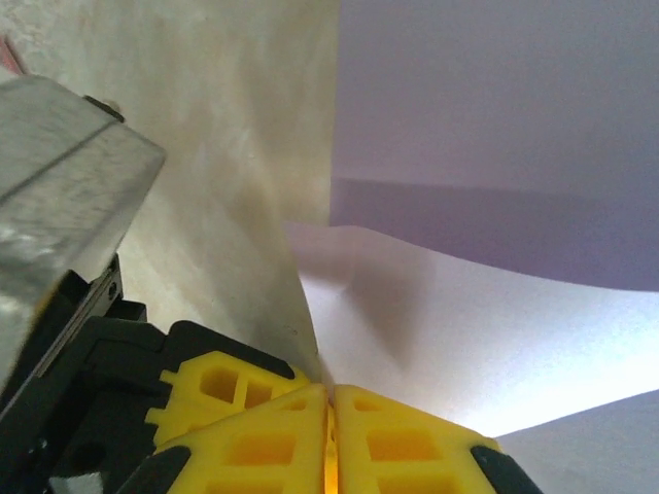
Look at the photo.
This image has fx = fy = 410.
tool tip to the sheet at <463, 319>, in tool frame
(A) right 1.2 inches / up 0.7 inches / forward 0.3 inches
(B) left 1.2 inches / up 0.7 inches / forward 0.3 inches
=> (A)
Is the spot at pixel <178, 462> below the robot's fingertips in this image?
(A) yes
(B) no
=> (A)
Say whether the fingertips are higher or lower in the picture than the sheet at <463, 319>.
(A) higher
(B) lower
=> (B)
